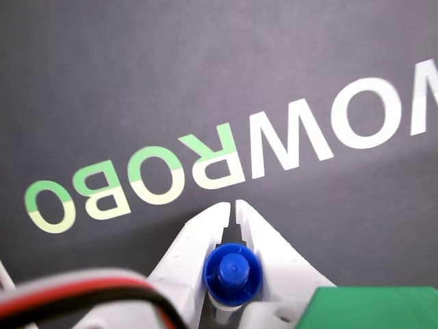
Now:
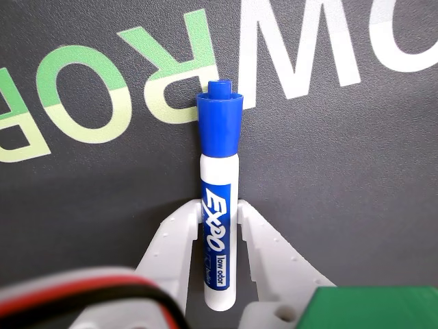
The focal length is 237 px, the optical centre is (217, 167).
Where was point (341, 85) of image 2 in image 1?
[320, 159]
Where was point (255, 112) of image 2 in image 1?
[265, 178]
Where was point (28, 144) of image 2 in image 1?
[116, 206]
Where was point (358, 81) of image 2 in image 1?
[332, 156]
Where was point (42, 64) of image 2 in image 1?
[132, 157]
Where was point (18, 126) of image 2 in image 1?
[112, 195]
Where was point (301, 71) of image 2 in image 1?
[292, 153]
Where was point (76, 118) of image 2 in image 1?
[149, 188]
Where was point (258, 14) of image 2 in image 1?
[260, 123]
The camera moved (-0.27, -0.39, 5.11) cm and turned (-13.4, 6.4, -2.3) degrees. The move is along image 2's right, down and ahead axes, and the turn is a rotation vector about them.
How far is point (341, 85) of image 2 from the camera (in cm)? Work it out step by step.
Match in image 1: (320, 159)
Lens distortion: small
Without the rotation = (320, 159) rotated by (13.4, -6.4, 2.3) degrees = (294, 107)
Shift in x = 294 − 341 = -47 px
Pixels from centre = 294 − 217 = 77 px
Depth = (focal length × move right − pixels from centre × move ahead) ÷ shift = (237 × (-0.27) − 77 × 5.11) ÷ (-47) = (-63.99 − 393.47) ÷ (-47) = -457.46 ÷ (-47) = 9.7 cm
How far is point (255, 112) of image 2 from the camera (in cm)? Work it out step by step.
Match in image 1: (265, 178)
Lens distortion: small
Without the rotation = (265, 178) rotated by (13.4, -6.4, 2.3) degrees = (239, 124)
Shift in x = 239 − 255 = -16 px
Pixels from centre = 239 − 217 = 22 px
Depth = (focal length × move right − pixels from centre × move ahead) ÷ shift = (237 × (-0.27) − 22 × 5.11) ÷ (-16) = (-63.99 − 112.42) ÷ (-16) = -176.41 ÷ (-16) = 11.0 cm
